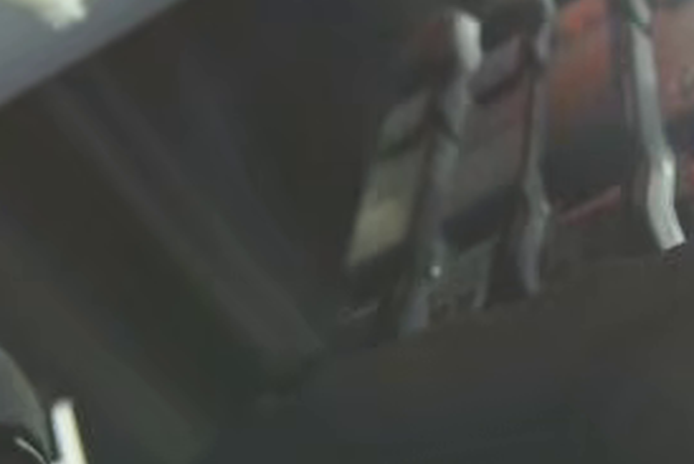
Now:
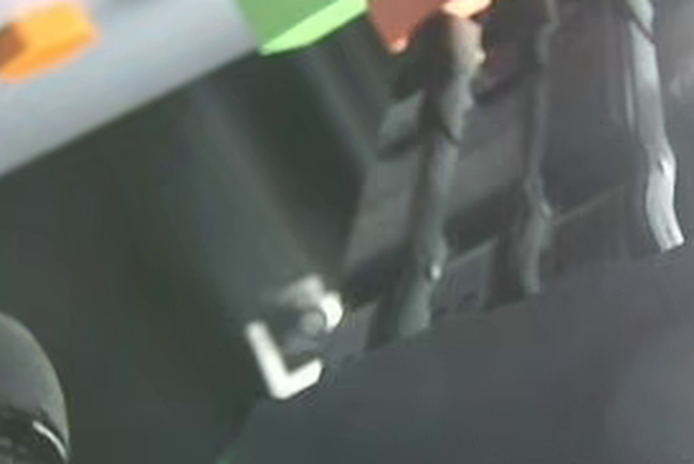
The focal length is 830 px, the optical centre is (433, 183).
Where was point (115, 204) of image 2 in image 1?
out of view
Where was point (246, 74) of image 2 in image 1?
out of view
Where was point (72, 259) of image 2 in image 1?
out of view
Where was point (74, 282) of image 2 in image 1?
out of view
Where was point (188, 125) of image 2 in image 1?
out of view
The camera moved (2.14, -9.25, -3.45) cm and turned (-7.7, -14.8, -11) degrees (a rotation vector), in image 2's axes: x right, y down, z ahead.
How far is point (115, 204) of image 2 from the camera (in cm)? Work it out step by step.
Same point in image 1: out of view, so can't triangulate
Estimated depth ≈ 82.5 cm
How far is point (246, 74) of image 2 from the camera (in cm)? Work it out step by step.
Same point in image 1: out of view, so can't triangulate
Estimated depth ≈ 88.3 cm
